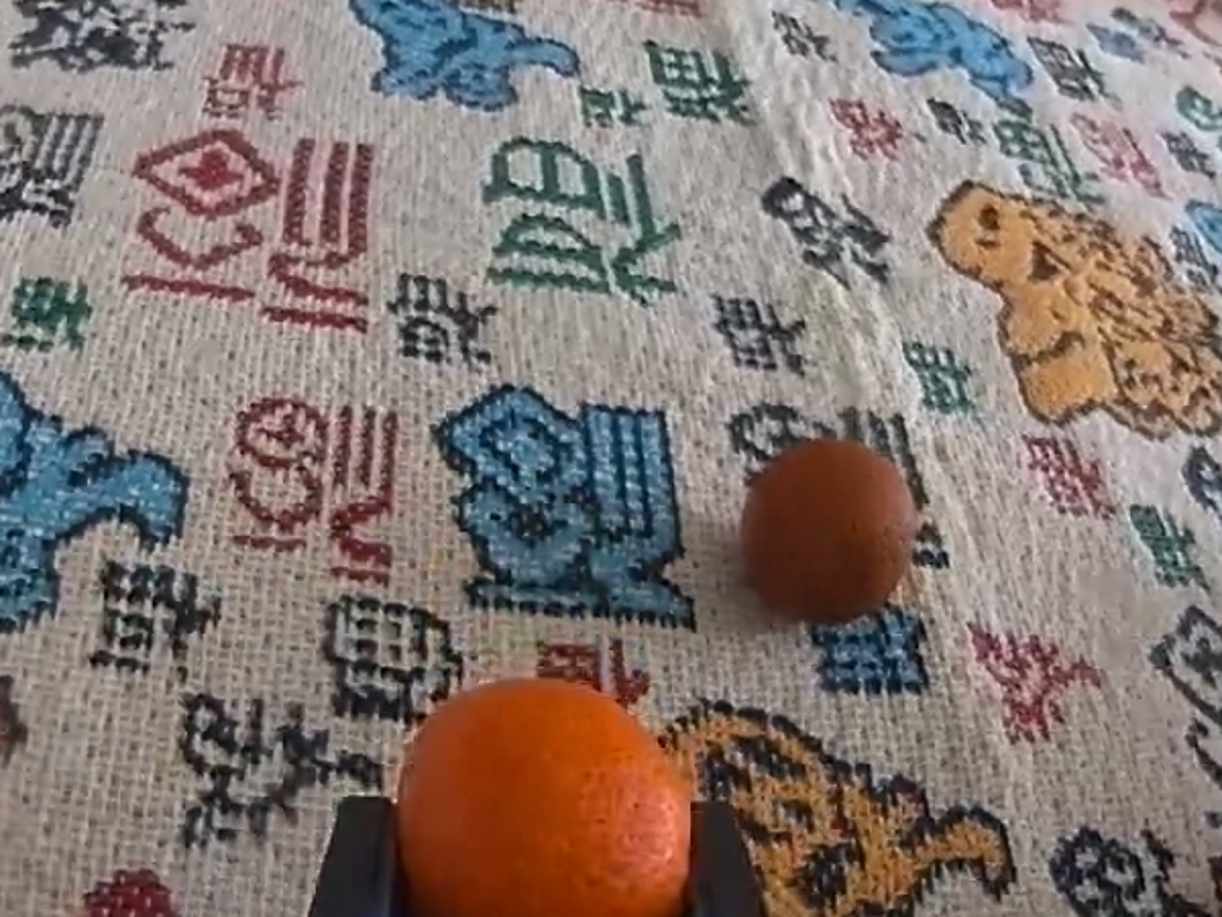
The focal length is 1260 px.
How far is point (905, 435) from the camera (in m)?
0.254
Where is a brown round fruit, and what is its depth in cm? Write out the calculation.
Location: (831, 514)
Opposite edges: (828, 439), (828, 622)
Apparent size = 622 - 439 = 183 px
Actual size: about 3.1 cm
Distance = focal length * actual size / apparent size = 1260 * 3.1 / 183 = 21.3 cm
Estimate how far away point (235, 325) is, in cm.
23.4
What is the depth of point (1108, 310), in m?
0.306
